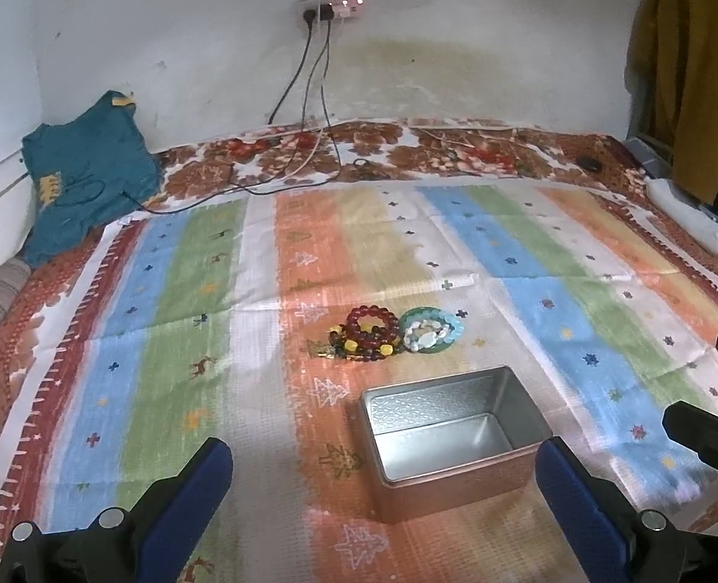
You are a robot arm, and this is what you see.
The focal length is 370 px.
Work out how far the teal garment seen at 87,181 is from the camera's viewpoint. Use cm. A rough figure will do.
75 centimetres
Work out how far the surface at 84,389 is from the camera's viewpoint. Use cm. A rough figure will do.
36 centimetres
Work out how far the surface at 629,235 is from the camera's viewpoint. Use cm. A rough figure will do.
72 centimetres
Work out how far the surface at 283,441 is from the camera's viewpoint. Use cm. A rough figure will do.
32 centimetres
